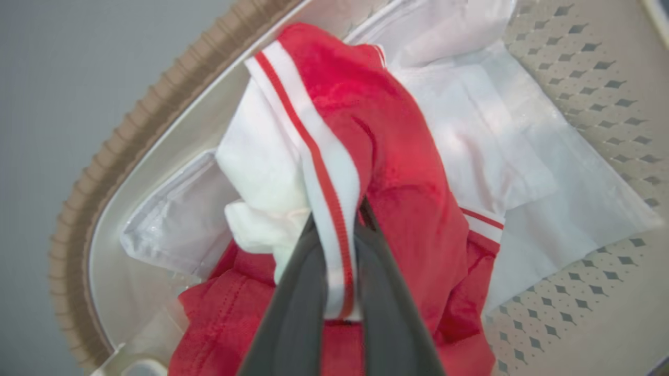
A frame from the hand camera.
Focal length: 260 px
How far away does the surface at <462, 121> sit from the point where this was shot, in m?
Roughly 0.184 meters from the viewpoint.
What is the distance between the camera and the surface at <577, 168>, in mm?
About 173 millimeters.
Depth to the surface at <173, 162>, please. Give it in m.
Roughly 0.111 meters from the viewpoint.
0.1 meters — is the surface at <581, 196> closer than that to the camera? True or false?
False
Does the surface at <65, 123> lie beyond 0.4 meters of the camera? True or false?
False
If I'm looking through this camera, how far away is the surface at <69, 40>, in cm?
Looks like 23.3 centimeters.
